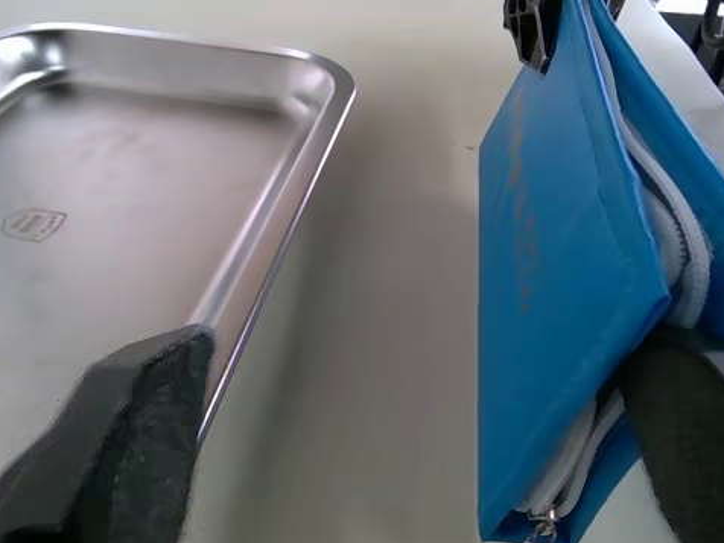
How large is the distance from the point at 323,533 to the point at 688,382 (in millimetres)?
105

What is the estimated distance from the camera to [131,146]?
0.982ft

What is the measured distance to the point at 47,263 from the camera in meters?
0.231

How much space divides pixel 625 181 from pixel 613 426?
4.1 cm

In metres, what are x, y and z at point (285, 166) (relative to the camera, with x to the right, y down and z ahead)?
(-0.036, -0.050, 0.284)

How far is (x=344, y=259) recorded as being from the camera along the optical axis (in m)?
0.232

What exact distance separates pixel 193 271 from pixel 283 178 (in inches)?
2.71

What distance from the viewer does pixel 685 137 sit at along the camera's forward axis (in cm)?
9.8

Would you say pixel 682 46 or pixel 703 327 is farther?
pixel 682 46

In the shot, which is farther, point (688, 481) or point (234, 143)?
point (234, 143)

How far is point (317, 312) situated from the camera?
0.210 metres

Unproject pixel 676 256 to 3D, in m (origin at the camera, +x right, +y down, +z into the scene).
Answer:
(0.046, -0.002, 0.086)

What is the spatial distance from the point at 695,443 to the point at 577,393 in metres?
0.020

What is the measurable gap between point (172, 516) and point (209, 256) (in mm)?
165

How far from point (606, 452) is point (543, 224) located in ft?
0.165

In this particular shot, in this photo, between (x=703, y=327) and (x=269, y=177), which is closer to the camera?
(x=703, y=327)

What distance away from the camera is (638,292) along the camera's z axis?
8.2 cm

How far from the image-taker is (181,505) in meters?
0.083

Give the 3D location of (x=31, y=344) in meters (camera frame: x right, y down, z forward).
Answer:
(-0.112, 0.025, 0.199)

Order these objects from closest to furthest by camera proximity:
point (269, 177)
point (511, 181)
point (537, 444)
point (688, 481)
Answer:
point (688, 481) < point (537, 444) < point (511, 181) < point (269, 177)

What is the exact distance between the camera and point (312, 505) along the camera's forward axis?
6.16 inches

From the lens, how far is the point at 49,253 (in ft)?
0.774

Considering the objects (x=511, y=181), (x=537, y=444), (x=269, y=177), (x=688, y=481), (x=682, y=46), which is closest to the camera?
(x=688, y=481)
